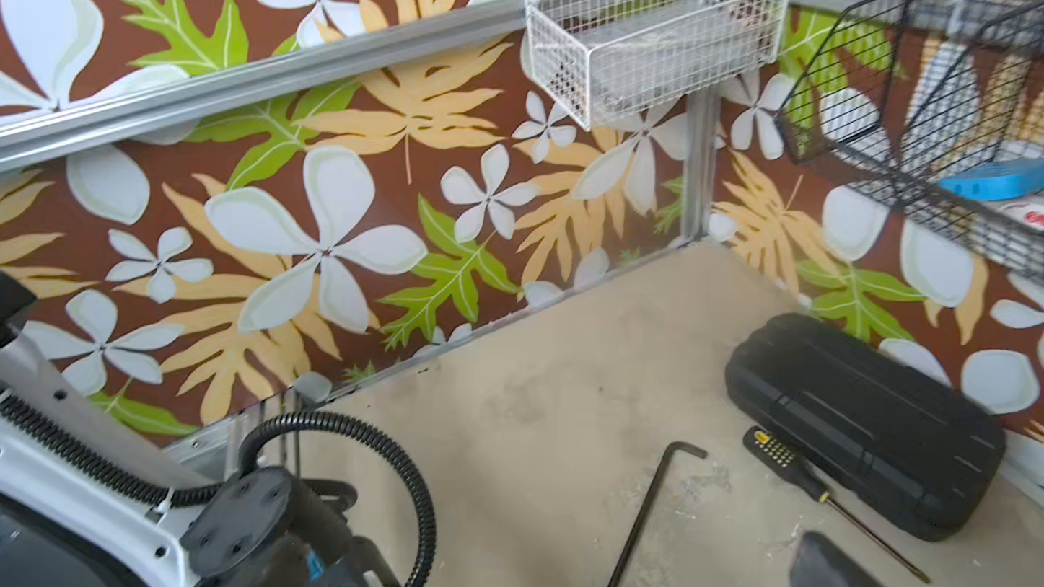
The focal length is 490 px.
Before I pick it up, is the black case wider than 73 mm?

Yes.

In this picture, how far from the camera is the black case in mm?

Approximately 492 mm.

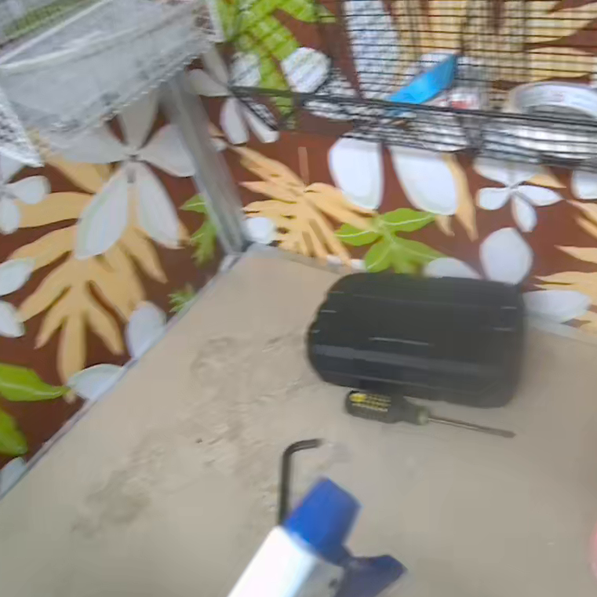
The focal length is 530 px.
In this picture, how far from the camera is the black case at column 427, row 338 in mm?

Approximately 585 mm.

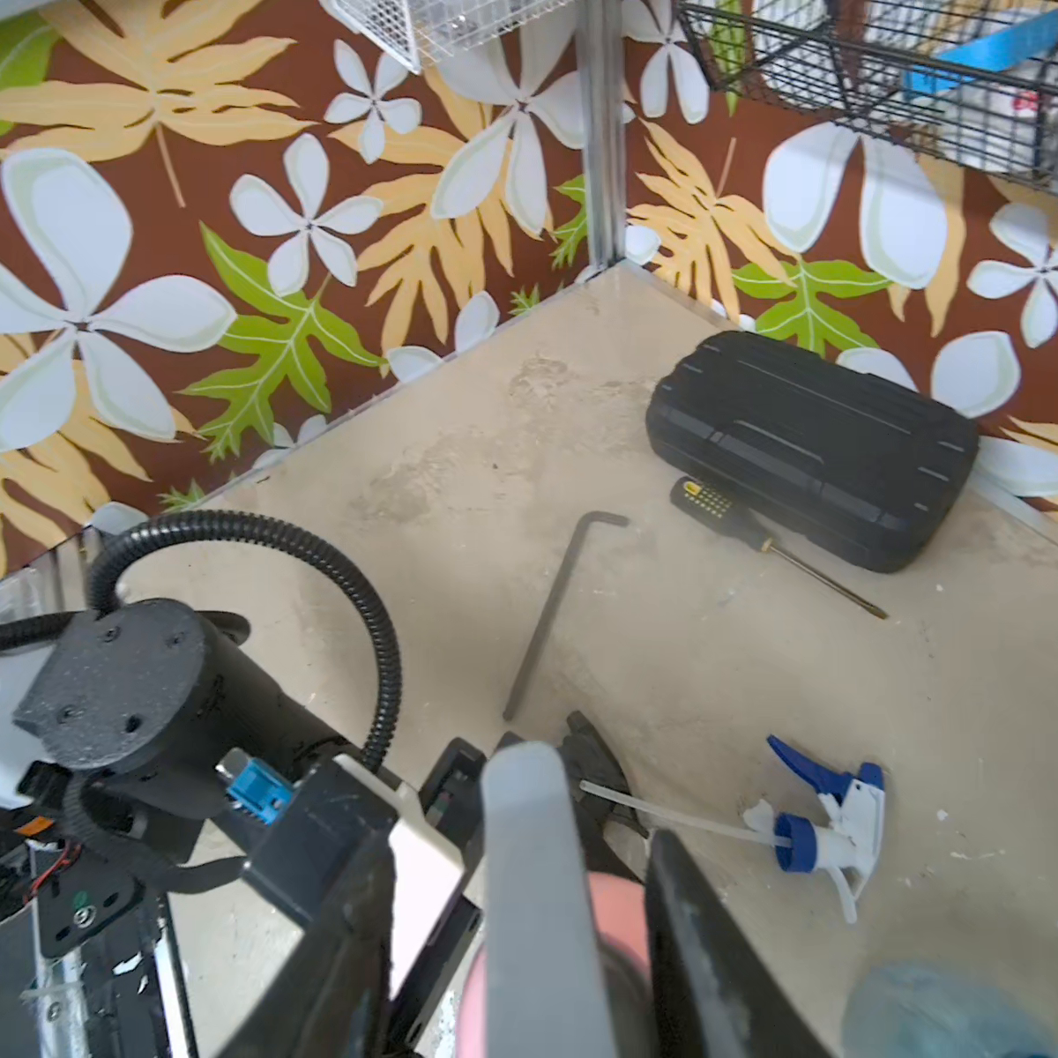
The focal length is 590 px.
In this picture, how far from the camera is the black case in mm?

Approximately 481 mm.

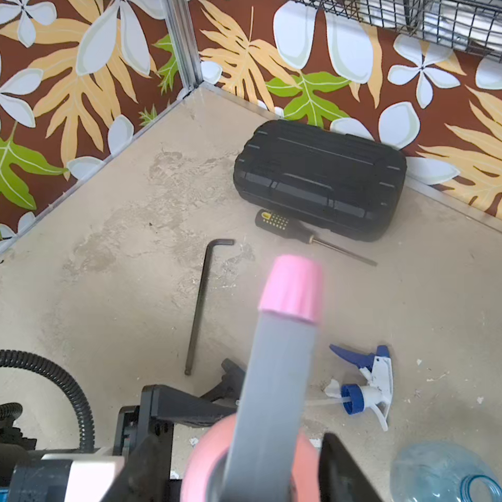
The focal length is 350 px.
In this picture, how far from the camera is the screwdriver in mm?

Approximately 543 mm.

